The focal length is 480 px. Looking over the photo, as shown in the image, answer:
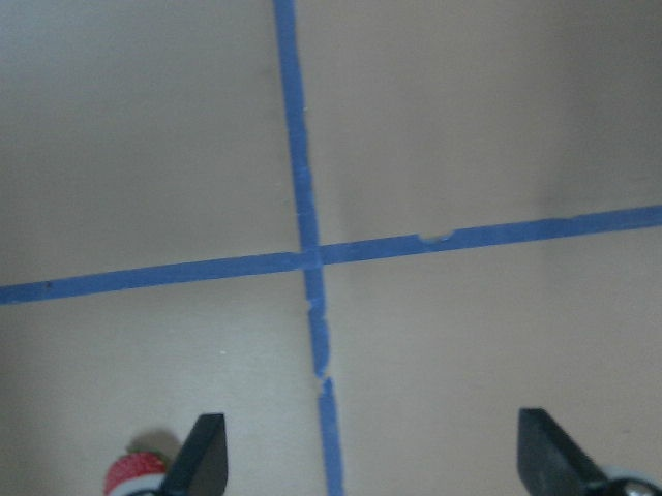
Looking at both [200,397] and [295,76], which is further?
[200,397]

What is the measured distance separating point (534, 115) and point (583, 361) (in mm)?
124

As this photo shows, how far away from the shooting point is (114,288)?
0.807 ft

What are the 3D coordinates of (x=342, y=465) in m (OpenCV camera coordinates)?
(0.006, 0.114, 0.254)

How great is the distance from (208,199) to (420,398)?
0.484 feet

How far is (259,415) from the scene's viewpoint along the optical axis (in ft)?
0.83

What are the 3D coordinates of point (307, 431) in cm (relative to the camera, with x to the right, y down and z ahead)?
(-1.3, 9.5, 25.2)

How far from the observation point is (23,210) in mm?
243

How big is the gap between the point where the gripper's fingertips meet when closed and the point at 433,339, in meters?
0.09

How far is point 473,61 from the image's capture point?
0.733 ft

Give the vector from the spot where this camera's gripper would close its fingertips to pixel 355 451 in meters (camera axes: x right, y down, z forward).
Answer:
(0.000, 0.048, 0.092)

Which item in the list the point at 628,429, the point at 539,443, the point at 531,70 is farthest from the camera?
the point at 628,429

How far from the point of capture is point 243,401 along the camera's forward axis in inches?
9.89

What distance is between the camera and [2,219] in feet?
0.80

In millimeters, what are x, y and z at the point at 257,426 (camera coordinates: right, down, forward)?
(-40, 93, 253)

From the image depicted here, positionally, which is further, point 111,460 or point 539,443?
point 111,460

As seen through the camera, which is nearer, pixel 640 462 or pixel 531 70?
pixel 531 70

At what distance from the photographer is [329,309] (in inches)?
9.56

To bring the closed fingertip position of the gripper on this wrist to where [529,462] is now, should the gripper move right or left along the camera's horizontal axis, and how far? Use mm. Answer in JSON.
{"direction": "right", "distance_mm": 44}

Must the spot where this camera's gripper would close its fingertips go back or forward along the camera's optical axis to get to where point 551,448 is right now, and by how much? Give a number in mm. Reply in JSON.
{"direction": "back", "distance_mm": 38}

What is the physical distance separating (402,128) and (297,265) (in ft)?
0.28

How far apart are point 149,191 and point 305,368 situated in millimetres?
119

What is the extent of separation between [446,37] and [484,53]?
1.9cm

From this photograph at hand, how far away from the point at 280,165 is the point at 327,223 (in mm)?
36

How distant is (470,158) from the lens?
9.04 inches

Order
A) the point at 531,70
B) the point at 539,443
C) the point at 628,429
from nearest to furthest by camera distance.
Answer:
the point at 539,443
the point at 531,70
the point at 628,429

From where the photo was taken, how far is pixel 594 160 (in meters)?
0.23
